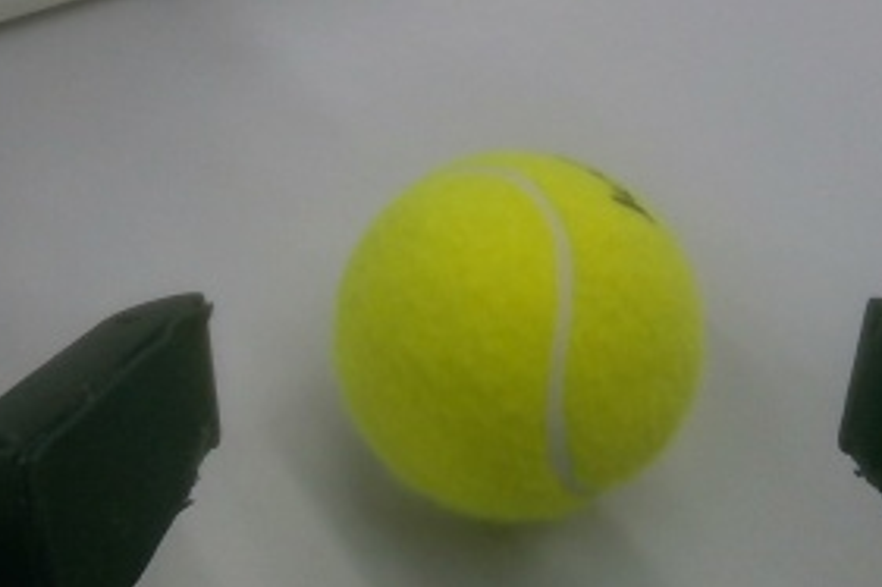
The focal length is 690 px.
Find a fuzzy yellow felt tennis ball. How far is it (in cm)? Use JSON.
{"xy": [522, 334], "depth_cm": 10.0}
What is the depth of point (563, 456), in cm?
10.6
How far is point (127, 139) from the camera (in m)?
0.20
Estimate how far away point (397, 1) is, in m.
0.25
